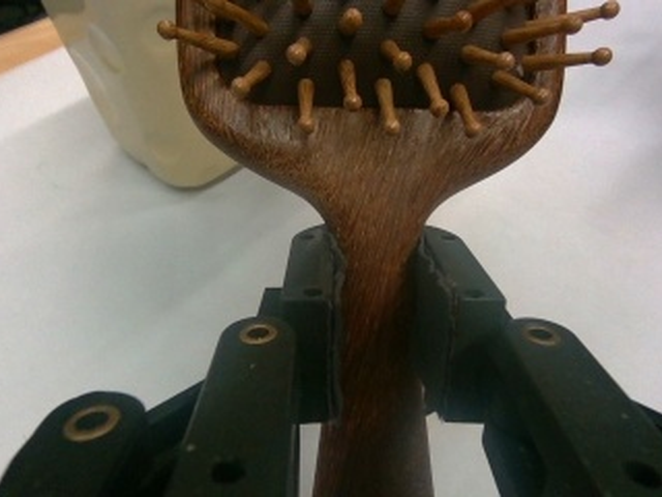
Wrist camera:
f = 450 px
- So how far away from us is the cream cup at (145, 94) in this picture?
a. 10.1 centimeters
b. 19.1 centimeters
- b
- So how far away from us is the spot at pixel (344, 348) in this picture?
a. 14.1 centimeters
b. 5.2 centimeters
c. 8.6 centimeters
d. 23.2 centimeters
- c
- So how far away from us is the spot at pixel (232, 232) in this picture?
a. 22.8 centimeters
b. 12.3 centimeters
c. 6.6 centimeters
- a
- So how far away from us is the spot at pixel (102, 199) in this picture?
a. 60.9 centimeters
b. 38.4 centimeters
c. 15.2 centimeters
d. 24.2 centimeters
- d
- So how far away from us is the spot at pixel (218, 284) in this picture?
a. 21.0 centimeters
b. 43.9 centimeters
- a
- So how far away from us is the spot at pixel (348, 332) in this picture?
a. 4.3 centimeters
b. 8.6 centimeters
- b
